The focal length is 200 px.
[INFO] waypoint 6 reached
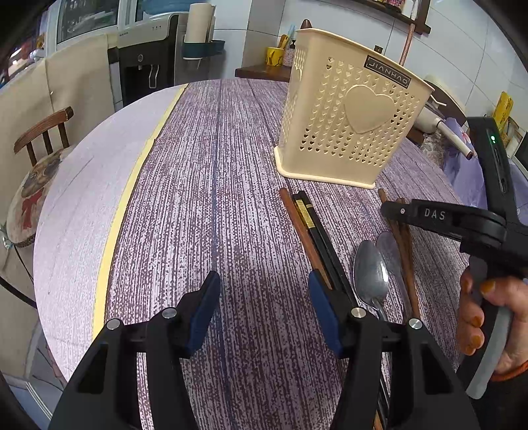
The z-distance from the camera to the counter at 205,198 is 0.17 metres.
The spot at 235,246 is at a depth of 0.15 metres.
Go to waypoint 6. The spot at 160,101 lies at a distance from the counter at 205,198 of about 0.30 metres.
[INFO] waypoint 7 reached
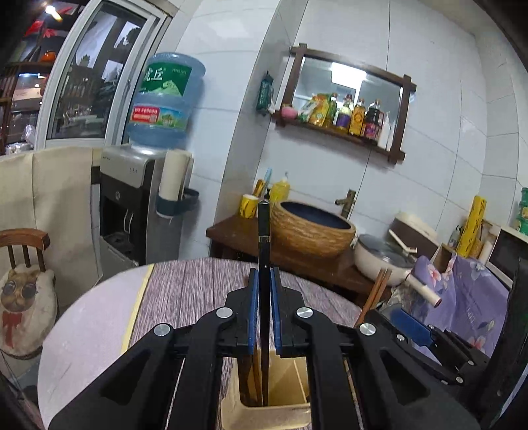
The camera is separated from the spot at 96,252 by 0.71 metres.
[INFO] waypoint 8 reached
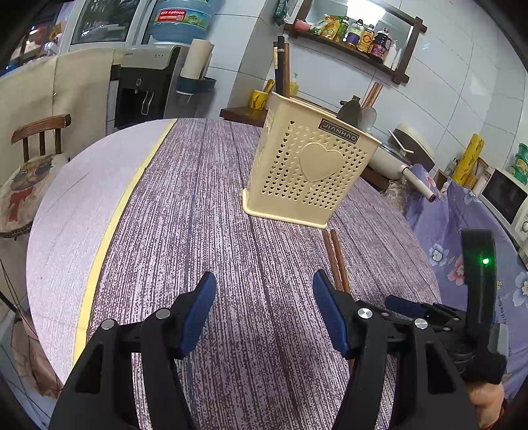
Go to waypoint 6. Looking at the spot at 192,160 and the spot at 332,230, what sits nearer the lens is the spot at 332,230.
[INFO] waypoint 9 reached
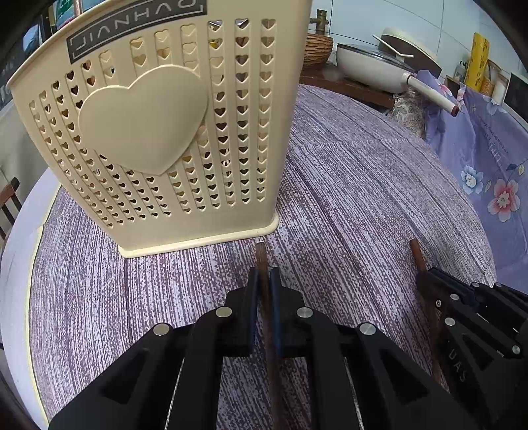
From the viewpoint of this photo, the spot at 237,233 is 0.14 metres away.
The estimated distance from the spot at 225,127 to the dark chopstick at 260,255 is 0.08 metres.
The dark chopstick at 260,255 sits 0.13 metres from the camera.
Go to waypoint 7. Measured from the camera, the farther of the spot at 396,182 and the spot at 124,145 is the spot at 396,182.
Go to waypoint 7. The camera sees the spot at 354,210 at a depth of 1.03 metres.
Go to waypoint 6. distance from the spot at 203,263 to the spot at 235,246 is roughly 0.03 metres
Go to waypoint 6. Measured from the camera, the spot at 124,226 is 0.14 metres away.
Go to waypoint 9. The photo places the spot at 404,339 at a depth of 0.10 metres.
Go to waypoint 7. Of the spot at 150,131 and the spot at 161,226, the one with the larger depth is the spot at 161,226.
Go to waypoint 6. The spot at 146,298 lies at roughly 0.11 metres from the camera.
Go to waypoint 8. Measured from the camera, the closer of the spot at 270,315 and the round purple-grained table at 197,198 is the spot at 270,315.
